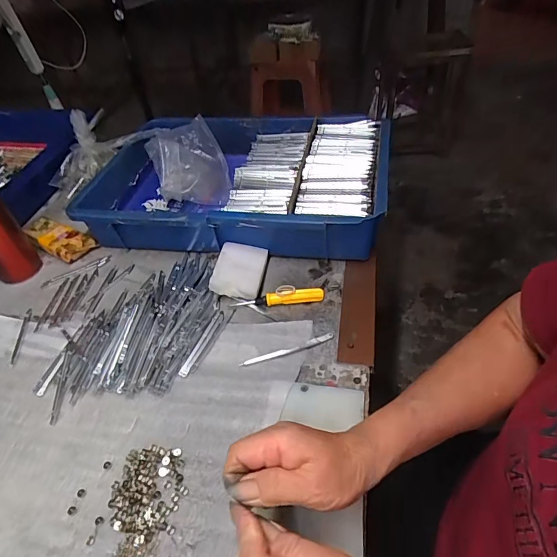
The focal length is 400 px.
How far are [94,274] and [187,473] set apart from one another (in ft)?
1.047

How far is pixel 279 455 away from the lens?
0.877 feet

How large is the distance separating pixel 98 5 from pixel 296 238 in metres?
1.457

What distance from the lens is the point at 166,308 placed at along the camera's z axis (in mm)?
480

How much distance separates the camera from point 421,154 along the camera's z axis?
1.680m

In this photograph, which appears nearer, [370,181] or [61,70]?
[370,181]

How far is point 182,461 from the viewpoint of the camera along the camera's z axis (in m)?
0.368

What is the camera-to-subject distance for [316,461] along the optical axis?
0.263 meters

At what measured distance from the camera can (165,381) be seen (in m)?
0.424

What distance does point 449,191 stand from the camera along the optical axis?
155.2 centimetres

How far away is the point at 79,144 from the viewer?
2.201 ft

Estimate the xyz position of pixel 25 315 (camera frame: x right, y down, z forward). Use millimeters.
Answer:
(-322, 47, 513)

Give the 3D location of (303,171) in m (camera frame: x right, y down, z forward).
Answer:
(0.034, -0.147, 0.552)

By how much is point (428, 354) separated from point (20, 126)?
111.6 centimetres

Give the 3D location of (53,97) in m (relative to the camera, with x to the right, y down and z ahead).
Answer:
(-0.919, -0.739, 1.644)

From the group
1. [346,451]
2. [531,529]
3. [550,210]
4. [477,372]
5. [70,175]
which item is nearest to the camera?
[531,529]

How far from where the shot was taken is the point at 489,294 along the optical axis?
47.75 inches

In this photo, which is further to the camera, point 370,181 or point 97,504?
point 370,181

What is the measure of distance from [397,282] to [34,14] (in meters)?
1.633

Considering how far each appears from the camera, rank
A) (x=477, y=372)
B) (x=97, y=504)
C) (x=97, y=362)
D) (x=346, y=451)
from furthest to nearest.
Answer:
(x=97, y=362)
(x=97, y=504)
(x=477, y=372)
(x=346, y=451)

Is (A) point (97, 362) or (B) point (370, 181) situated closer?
(A) point (97, 362)

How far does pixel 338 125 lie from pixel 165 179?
0.924ft

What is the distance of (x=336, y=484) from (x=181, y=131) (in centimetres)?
57.1
